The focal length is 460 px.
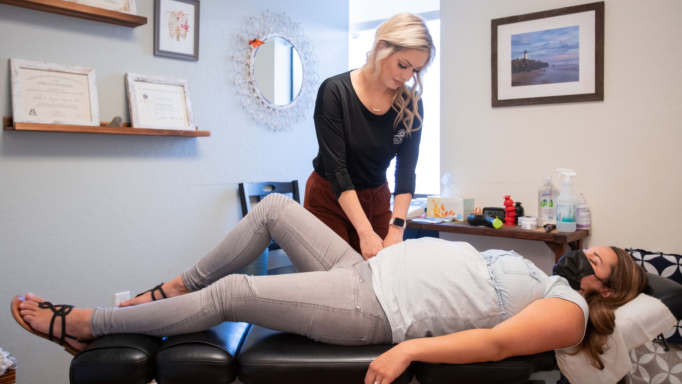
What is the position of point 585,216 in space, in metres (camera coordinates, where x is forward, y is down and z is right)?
(2.11, 0.11, 1.11)

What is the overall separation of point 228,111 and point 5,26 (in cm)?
106

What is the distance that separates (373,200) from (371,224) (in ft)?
0.38

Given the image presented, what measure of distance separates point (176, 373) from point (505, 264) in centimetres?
98

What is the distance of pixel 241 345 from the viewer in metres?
1.36

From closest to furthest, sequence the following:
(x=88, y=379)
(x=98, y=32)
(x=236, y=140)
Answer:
1. (x=88, y=379)
2. (x=98, y=32)
3. (x=236, y=140)

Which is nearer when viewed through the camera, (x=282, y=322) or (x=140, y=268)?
(x=282, y=322)

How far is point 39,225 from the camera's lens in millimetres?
1962

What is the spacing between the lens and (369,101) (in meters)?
1.72

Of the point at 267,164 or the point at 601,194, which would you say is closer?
the point at 601,194

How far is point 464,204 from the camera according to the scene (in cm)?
236

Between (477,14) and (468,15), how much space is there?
0.05m

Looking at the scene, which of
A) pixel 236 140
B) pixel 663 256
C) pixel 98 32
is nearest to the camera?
pixel 663 256

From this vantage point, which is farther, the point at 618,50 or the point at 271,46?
the point at 271,46

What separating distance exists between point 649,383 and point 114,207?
2255mm

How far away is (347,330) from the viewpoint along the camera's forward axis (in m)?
1.30

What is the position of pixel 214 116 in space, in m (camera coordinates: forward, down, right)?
(2.54, -0.42, -0.69)

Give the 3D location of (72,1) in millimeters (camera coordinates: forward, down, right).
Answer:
(1945, -801, -1129)

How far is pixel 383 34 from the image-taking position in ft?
5.18

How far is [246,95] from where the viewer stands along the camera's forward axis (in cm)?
270

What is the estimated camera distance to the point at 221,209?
260 cm

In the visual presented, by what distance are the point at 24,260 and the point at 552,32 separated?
2.54 metres

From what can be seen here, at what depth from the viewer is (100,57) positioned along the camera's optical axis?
6.87ft
